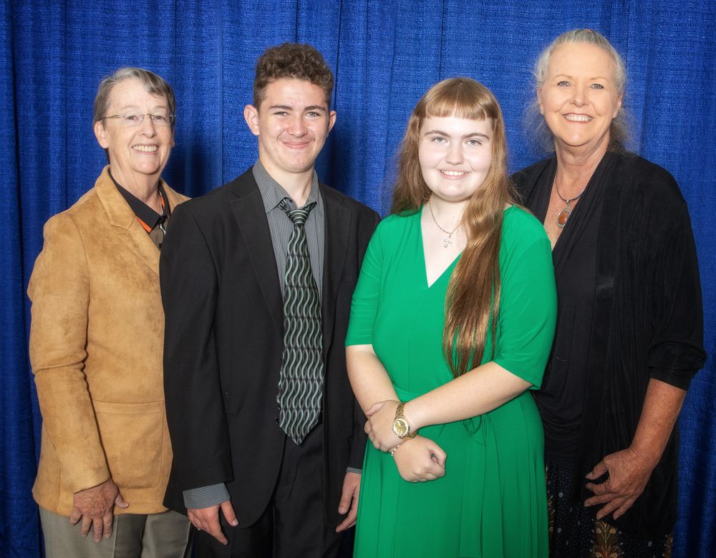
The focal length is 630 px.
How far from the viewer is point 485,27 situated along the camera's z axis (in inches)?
98.0

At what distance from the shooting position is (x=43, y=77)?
98.4 inches

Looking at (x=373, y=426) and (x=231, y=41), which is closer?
(x=373, y=426)

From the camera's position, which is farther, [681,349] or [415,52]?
[415,52]

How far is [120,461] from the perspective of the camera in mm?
1764

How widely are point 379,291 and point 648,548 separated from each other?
3.40 ft

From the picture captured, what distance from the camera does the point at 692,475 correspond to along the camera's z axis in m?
2.63

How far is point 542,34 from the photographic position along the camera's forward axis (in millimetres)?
2473

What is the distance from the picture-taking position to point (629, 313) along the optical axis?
1652 mm

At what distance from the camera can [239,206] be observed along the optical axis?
64.4 inches

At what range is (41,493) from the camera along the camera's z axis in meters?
1.81

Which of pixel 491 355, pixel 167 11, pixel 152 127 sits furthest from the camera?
pixel 167 11

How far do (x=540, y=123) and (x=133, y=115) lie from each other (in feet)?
4.06

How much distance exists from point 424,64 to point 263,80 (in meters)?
0.99

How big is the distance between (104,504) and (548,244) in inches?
53.2

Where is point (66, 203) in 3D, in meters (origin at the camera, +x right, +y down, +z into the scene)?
(-1.18, -0.31, 2.56)

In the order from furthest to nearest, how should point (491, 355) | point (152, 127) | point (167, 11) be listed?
point (167, 11) > point (152, 127) > point (491, 355)

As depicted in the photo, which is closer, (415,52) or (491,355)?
(491,355)

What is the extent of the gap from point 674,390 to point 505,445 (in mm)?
540

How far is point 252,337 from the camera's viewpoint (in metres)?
1.61

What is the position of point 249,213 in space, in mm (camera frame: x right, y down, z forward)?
(-281, -171, 1641)

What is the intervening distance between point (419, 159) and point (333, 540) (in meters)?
1.05

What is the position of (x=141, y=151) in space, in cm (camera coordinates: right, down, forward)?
(-62, -36, 181)
